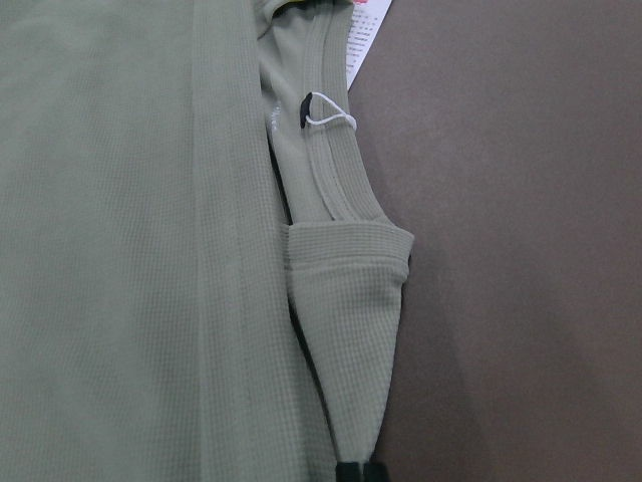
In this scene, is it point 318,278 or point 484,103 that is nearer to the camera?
point 318,278

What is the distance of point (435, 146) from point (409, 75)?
0.170 ft

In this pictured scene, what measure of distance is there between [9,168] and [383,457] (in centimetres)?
25.4

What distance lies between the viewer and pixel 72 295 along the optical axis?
0.223 metres

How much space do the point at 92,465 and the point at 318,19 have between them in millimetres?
261

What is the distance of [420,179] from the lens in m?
0.235

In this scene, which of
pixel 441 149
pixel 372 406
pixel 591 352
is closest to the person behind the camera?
pixel 372 406

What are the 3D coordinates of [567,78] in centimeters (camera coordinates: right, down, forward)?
(13.4, -8.8, 25.4)

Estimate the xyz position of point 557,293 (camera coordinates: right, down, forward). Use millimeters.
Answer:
(102, 24, 201)

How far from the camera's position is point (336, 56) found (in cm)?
26.9

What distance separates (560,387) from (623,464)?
0.107 feet

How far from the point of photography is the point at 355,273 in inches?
7.45

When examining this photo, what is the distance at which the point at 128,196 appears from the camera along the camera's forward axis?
24.4 cm

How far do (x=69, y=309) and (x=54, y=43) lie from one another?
0.639 ft

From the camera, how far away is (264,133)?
23.8cm

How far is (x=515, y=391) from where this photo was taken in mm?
185

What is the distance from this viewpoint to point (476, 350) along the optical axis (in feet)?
0.636

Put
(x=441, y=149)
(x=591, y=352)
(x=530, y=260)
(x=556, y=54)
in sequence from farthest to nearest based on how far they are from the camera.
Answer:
1. (x=556, y=54)
2. (x=441, y=149)
3. (x=530, y=260)
4. (x=591, y=352)

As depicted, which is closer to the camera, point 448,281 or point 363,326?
point 363,326

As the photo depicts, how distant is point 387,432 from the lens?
7.22 inches

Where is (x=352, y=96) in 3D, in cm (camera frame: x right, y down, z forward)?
(1.7, -8.1, 26.3)

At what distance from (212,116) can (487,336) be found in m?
0.178
